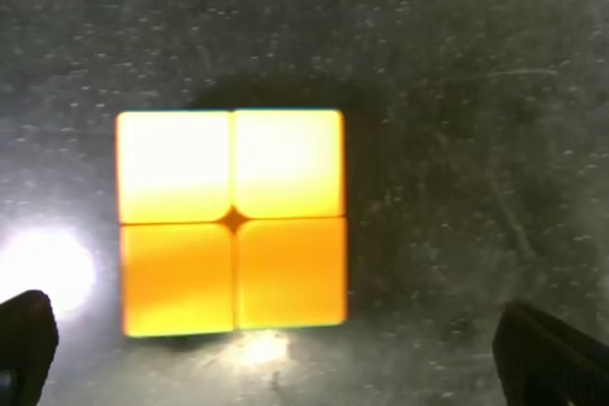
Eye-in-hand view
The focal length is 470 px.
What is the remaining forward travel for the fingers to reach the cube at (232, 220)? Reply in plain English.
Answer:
Ignoring sideways offset, the cube at (232, 220) is ahead of the fingertips along the gripper's axis by 1.3 centimetres.
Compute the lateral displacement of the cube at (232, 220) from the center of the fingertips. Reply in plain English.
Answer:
The left/right gap between the gripper fingers and the cube at (232, 220) measures 1.0 centimetres left.
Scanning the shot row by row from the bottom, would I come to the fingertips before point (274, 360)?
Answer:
No.
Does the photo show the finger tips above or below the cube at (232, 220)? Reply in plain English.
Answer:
In the photo, the finger tips are below the cube at (232, 220).
